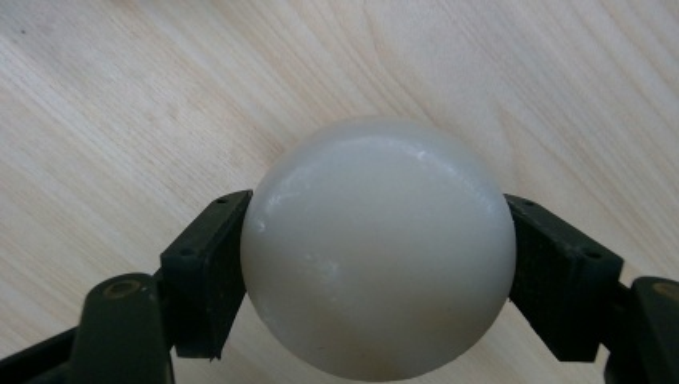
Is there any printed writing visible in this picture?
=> No, none is visible.
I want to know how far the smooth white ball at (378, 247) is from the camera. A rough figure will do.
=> The smooth white ball at (378, 247) lies at roughly 7 centimetres from the camera.
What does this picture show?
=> A smooth, rounded off-white object is held between two black gripper fingers above a pale wood-grain surface.
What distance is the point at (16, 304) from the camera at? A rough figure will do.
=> The estimated depth of the point at (16, 304) from the camera is 15 centimetres.
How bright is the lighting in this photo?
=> Soft and fairly dim
